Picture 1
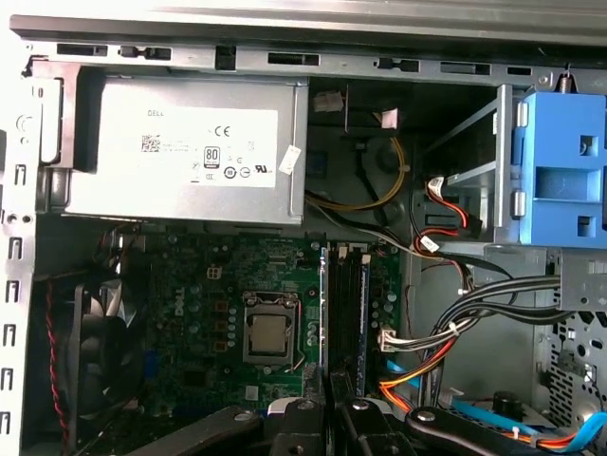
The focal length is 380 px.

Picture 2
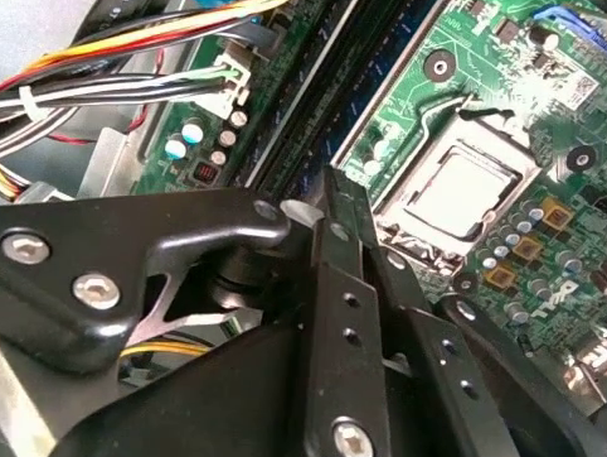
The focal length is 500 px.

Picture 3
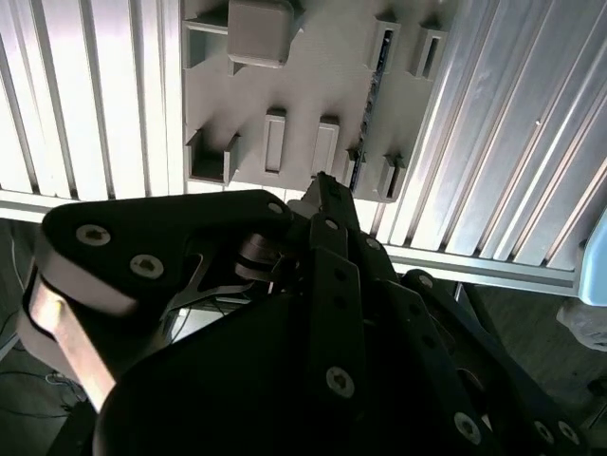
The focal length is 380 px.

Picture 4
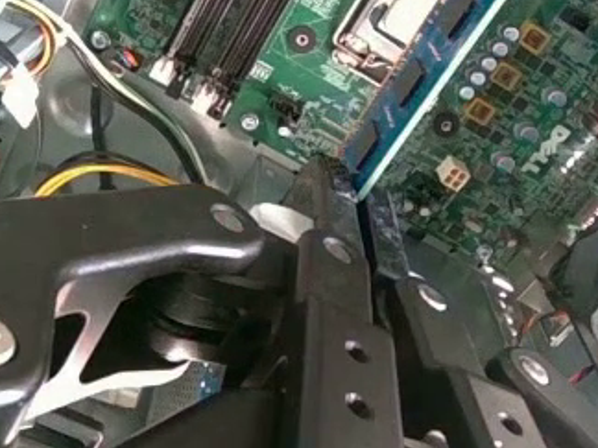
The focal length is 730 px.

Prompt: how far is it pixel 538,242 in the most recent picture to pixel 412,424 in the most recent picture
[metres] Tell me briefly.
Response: About 0.27 m, straight-line.

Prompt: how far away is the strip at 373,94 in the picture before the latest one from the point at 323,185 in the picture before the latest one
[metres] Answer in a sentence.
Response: My estimate is 0.18 m.

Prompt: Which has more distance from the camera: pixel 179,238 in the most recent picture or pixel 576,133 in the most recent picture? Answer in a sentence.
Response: Pixel 576,133 in the most recent picture sits farther back.

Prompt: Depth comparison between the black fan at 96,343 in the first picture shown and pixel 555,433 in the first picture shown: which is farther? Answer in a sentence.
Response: Pixel 555,433 in the first picture shown is more distant.

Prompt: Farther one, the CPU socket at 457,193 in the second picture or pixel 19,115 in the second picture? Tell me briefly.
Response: The CPU socket at 457,193 in the second picture.

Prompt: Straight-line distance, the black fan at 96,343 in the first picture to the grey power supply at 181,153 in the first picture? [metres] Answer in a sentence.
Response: The distance is about 0.13 m.

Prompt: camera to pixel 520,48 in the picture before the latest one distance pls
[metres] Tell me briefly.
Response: Looks like 0.30 m.

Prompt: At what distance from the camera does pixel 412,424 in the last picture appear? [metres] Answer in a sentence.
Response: The camera is 0.10 m from pixel 412,424 in the last picture.

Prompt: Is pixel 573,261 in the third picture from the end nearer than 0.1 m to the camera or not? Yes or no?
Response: no

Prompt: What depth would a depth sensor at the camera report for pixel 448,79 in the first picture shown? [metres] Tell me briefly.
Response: Around 0.20 m.

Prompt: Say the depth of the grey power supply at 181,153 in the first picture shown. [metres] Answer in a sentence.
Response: I'd say 0.21 m.

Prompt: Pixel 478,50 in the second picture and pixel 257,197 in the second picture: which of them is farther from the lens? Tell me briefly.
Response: Farther: pixel 478,50 in the second picture

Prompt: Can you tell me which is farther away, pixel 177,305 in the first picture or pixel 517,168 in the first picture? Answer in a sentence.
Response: I'd go with pixel 177,305 in the first picture.

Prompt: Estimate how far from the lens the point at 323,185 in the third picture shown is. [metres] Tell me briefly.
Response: 0.16 m, roughly.

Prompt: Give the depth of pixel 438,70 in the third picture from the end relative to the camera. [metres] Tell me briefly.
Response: Roughly 0.18 m.

